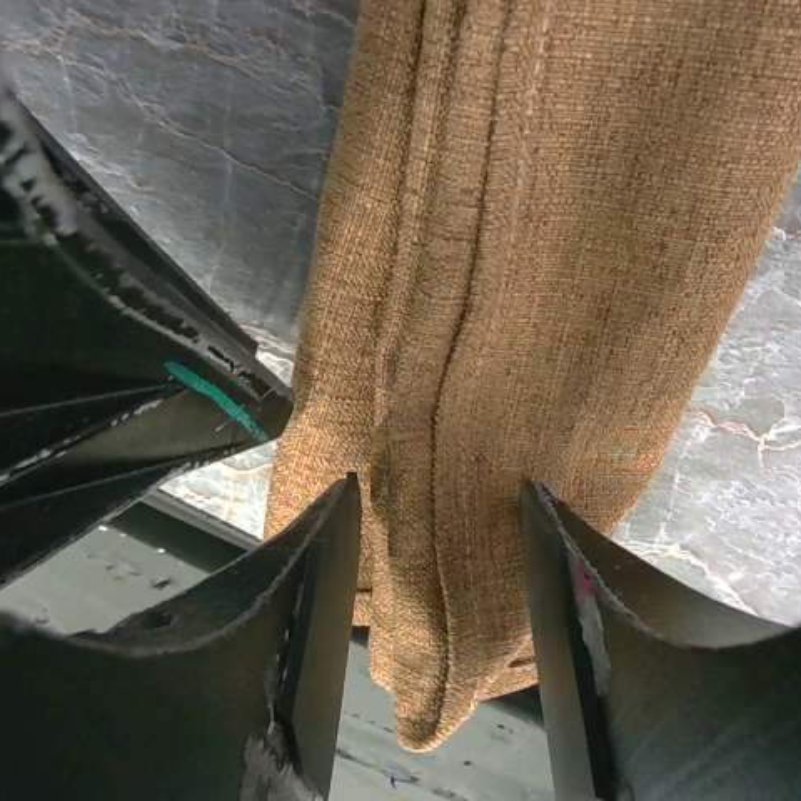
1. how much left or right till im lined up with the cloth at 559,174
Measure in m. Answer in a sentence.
Centering the tool tip on the cloth at 559,174 calls for a sideways translation of 0.023m to the right.
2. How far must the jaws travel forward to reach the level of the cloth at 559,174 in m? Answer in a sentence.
Ignoring sideways offset, the cloth at 559,174 is ahead of the fingertips along the gripper's axis by 0.030m.
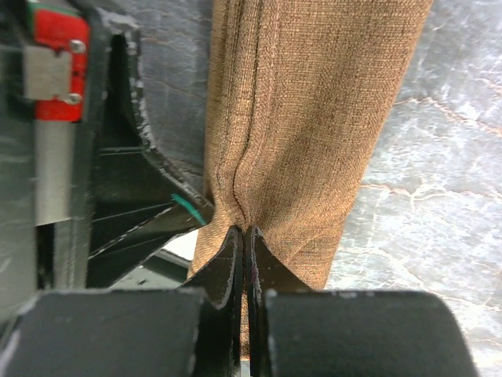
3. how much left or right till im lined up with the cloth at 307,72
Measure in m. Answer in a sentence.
Centering the tool tip on the cloth at 307,72 calls for a sideways translation of 0.026m to the right.
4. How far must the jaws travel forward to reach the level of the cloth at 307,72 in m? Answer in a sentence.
Ignoring sideways offset, the cloth at 307,72 is ahead of the fingertips along the gripper's axis by 0.038m.
